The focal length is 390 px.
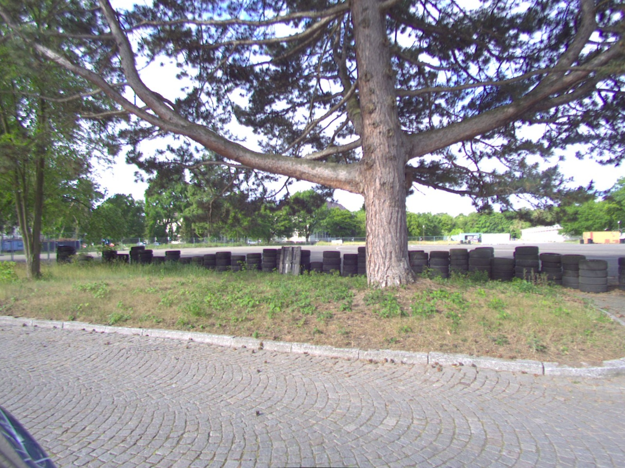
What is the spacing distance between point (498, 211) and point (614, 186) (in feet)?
17.0

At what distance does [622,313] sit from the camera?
7165mm

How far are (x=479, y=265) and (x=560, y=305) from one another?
598 centimetres

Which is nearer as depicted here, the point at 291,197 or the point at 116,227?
the point at 291,197

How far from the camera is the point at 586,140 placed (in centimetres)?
1123

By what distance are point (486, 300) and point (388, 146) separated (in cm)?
333

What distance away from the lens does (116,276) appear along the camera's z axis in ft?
45.3

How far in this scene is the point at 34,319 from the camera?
7764 mm

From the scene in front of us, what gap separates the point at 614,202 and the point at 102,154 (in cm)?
1332

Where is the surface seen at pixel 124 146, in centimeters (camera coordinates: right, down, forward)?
(-605, -276, 1262)

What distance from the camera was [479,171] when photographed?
35.7 ft

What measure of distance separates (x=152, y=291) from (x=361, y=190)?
5378 millimetres

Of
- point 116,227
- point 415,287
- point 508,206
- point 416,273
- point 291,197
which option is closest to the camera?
point 415,287

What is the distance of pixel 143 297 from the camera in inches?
346

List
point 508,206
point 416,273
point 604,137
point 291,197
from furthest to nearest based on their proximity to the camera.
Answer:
1. point 291,197
2. point 508,206
3. point 604,137
4. point 416,273

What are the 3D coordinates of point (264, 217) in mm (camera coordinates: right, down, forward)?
(-1625, -547, 13241)

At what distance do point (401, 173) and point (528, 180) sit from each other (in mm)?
2948

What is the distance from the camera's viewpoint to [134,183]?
14170 millimetres

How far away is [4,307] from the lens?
28.0 ft

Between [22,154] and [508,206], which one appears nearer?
[22,154]

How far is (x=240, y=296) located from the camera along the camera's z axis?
893 centimetres

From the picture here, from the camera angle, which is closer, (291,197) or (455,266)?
(455,266)

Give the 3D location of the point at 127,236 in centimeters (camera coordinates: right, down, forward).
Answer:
(-828, 10, 1758)
